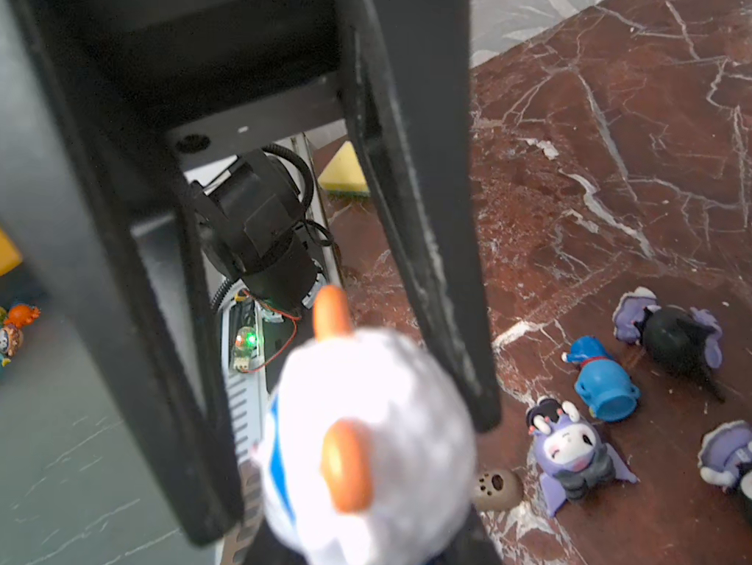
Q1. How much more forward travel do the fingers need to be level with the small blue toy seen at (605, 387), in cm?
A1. About 15.3 cm along the axis.

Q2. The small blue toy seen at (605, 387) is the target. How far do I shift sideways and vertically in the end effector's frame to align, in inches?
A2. Go 5.6 in to the right and 4.9 in down.

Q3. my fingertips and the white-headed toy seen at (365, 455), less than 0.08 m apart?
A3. Yes.

